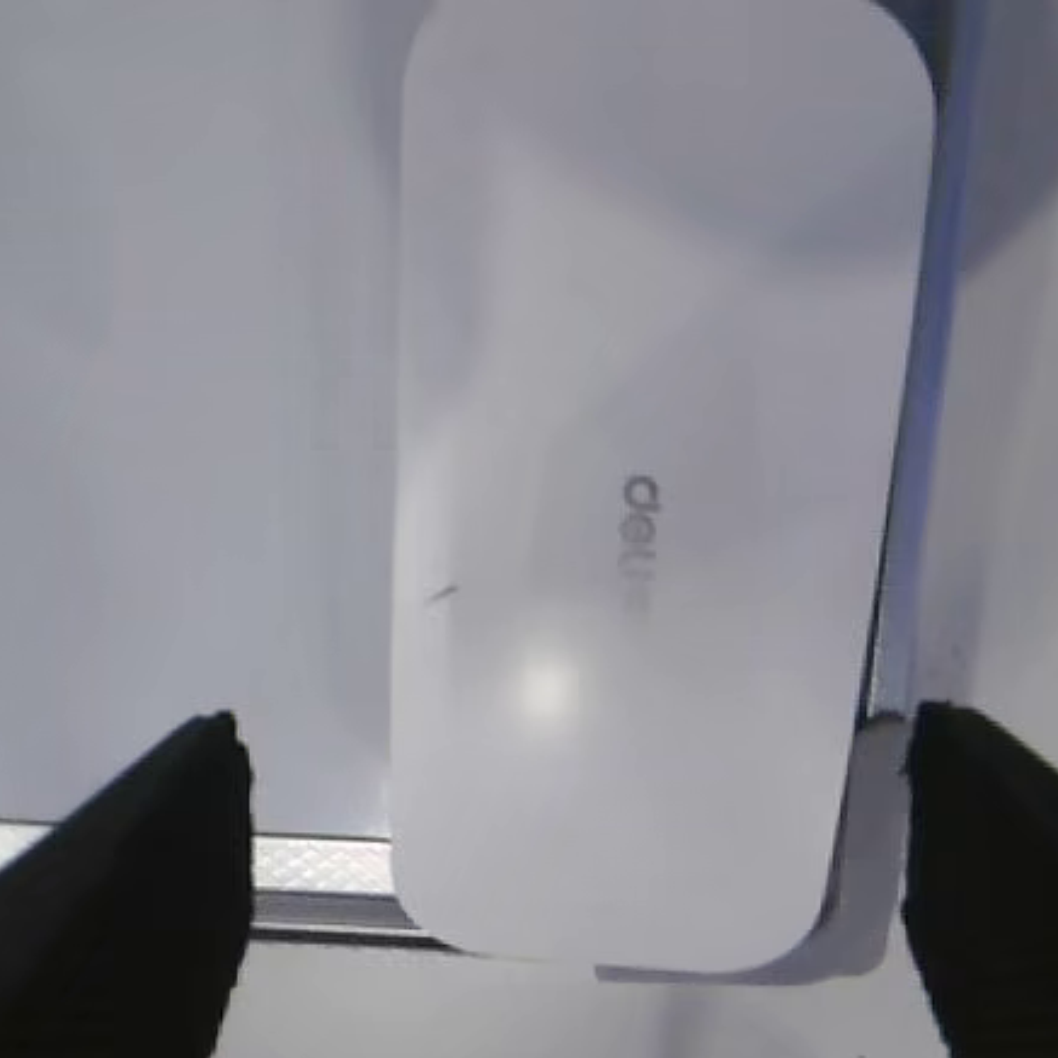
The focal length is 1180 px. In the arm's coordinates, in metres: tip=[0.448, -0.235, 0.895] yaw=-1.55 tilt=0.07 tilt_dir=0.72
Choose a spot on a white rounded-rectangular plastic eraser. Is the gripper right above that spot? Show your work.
White rounded-rectangular plastic eraser: at (662, 194)
Spot straight below the gripper: (579, 630)
Gap right in the image: about 0.009 m
Gap up in the image: about 0.054 m
Image right, in the arm's axes = (cos(yaw), sin(yaw)) = (cos(-1.55), sin(-1.55)) = (0.021, -1.000)
Image up, in the arm's axes = (-sin(yaw), cos(yaw)) = (1.000, 0.021)
Move = gap right * image right + gap up * image up = 0.009 * (0.021, -1.000) + 0.054 * (1.000, 0.021) = (0.054, -0.008) m
New position = tip + move = (0.448, -0.235) + (0.054, -0.008) = (0.502, -0.243) m
Distance to move = sqrt(0.054^2 + (-0.008)^2) = 0.055 m
Lined up (within 0.02 m)? 0.055 >= 0.02, so no
